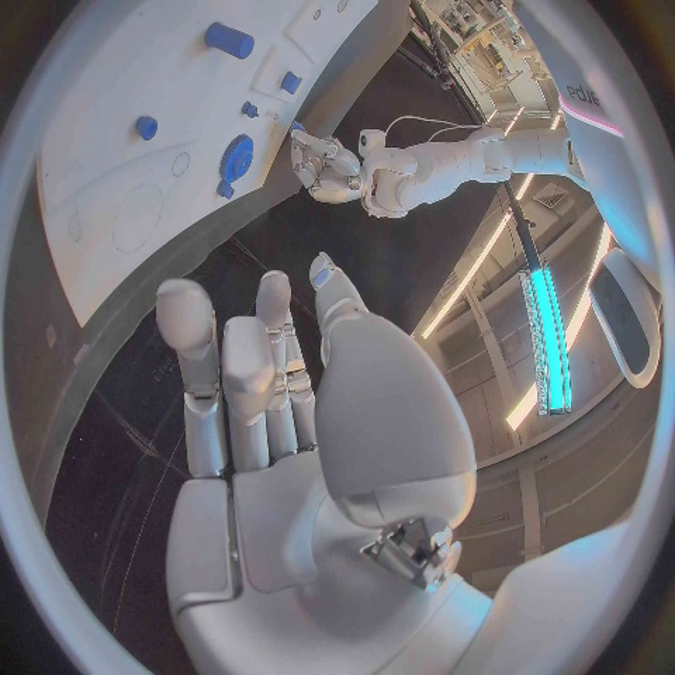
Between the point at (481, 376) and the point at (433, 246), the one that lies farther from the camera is the point at (481, 376).
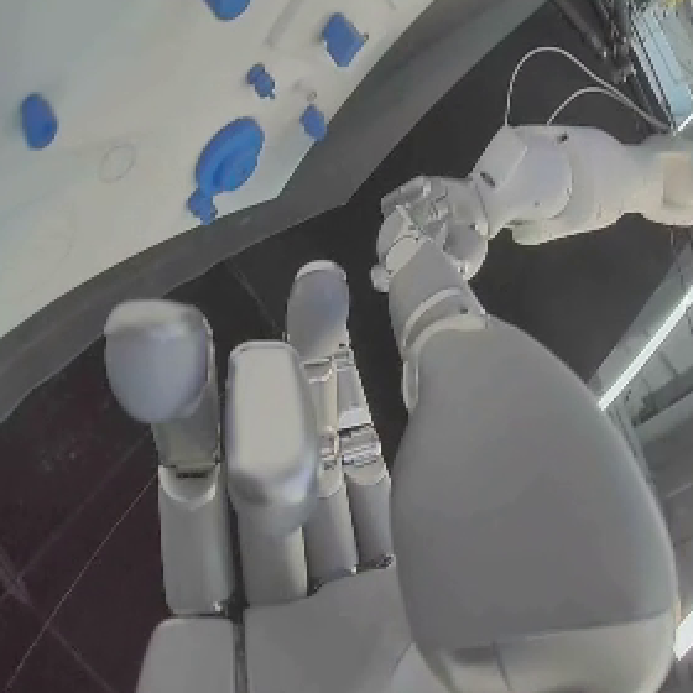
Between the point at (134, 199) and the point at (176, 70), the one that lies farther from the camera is the point at (134, 199).
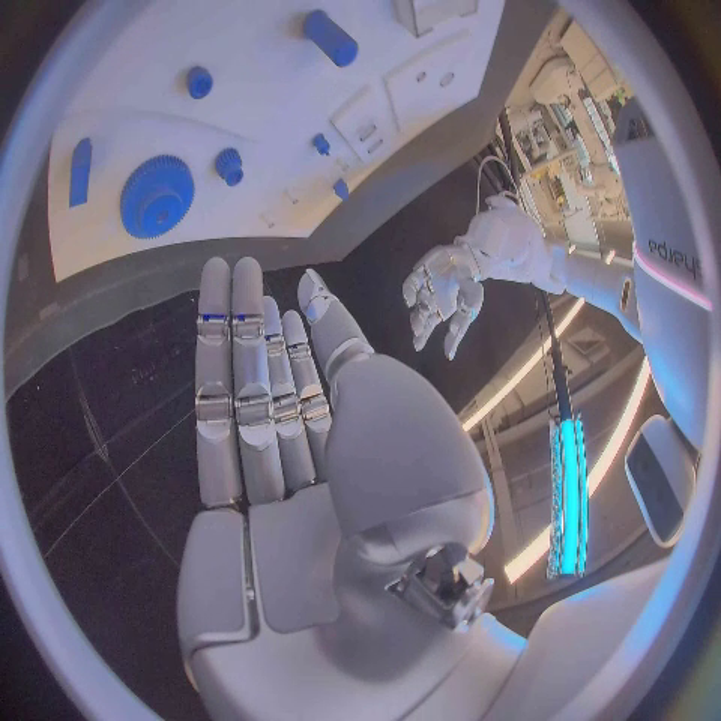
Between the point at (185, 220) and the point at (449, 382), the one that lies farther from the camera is the point at (449, 382).
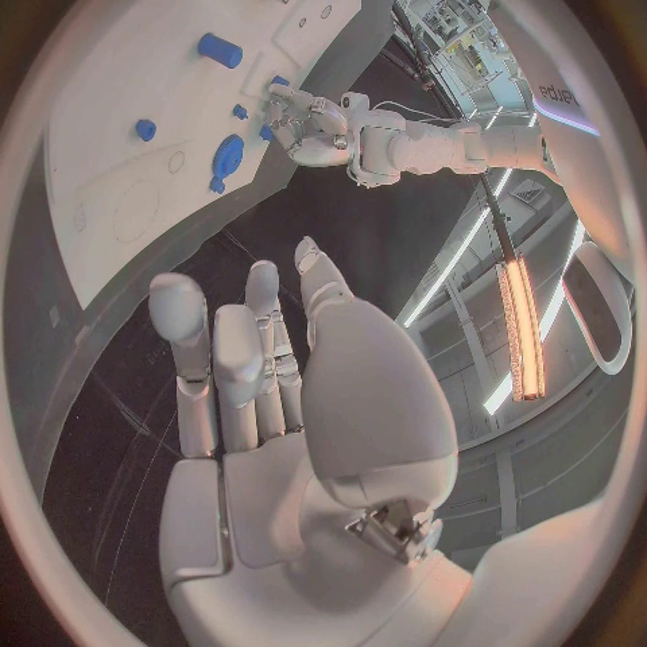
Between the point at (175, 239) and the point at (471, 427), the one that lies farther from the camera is the point at (471, 427).
